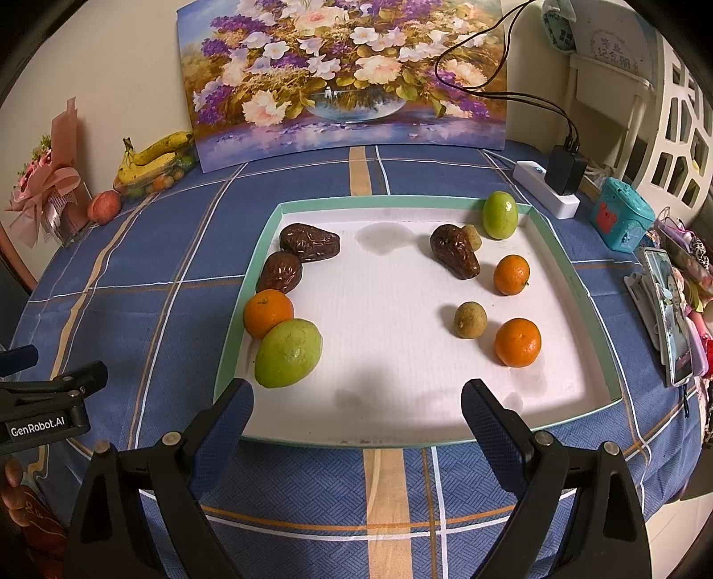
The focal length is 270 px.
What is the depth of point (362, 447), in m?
0.147
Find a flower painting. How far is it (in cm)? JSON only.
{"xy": [343, 75], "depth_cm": 33.1}
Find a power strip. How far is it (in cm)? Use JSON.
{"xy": [546, 189], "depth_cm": 29.1}
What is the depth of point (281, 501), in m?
0.135
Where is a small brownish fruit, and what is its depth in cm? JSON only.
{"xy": [469, 319], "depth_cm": 18.1}
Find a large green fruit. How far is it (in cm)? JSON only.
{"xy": [288, 352], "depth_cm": 16.5}
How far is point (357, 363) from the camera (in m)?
0.191
